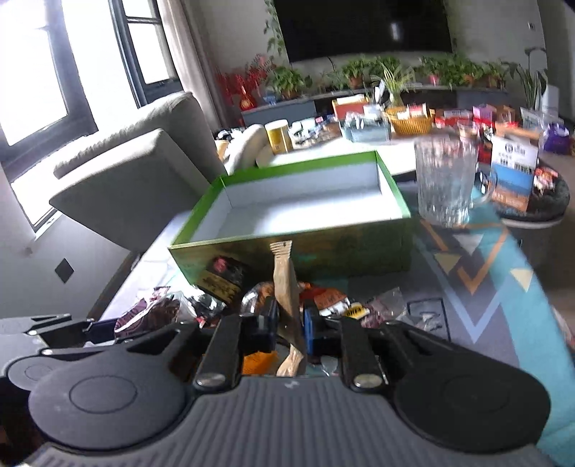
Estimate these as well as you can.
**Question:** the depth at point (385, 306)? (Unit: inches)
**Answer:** 8.6 in

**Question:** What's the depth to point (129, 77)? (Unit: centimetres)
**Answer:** 143.2 cm

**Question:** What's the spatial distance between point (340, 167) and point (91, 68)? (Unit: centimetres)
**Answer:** 182.0 cm

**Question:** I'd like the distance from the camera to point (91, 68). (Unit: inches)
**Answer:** 43.0 in

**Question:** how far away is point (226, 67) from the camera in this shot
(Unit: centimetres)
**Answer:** 217.6 cm

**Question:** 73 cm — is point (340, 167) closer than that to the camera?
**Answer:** Yep

